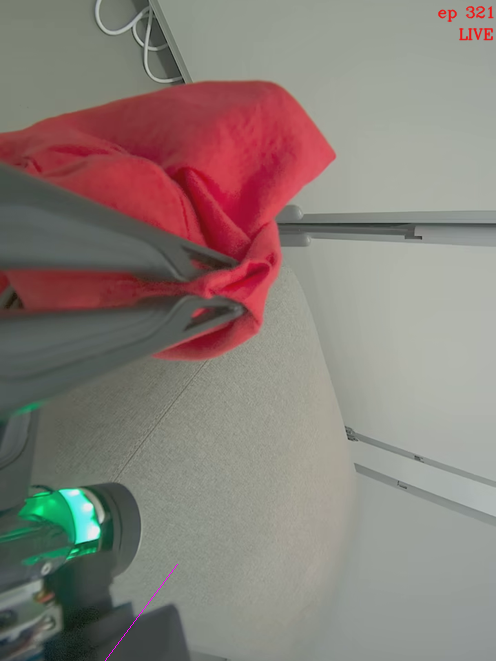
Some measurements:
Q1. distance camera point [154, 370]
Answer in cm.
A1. 42.7

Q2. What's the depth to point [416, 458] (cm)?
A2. 137.9

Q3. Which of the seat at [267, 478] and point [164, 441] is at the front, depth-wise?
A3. point [164, 441]

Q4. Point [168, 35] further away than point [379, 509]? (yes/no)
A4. No

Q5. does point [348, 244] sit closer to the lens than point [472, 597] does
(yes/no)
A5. Yes

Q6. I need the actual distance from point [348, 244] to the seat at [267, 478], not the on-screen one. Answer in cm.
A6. 53.4

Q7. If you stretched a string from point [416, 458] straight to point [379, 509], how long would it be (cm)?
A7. 25.1

